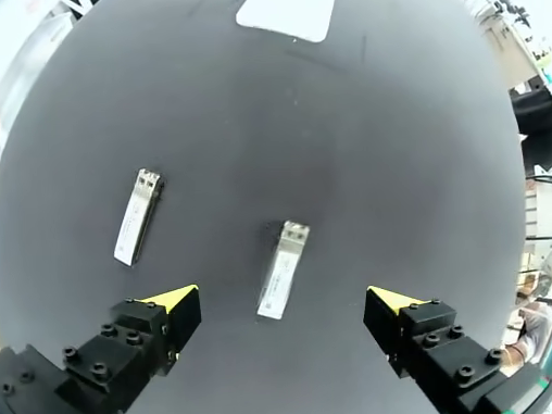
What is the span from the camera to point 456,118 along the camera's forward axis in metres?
0.173

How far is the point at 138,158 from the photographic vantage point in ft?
0.419

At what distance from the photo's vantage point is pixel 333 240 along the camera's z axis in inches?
5.47

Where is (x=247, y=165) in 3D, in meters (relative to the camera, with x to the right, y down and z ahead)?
(-0.018, -0.025, 0.137)

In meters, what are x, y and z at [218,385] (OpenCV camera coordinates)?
(-0.039, 0.121, 0.117)

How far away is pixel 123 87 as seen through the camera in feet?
0.428

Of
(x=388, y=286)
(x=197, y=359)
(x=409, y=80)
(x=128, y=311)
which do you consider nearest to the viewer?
(x=128, y=311)

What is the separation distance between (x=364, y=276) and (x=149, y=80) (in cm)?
20.9

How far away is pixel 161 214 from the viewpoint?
0.414ft

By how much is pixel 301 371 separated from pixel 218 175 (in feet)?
0.459

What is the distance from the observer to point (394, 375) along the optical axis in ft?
0.438

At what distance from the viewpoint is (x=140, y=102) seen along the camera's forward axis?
0.131 m

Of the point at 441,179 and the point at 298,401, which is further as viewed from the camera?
the point at 441,179

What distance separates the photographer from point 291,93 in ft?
0.482

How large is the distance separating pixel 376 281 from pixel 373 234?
33 mm

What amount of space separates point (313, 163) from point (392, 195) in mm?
63

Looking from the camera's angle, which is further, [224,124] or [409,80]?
[409,80]
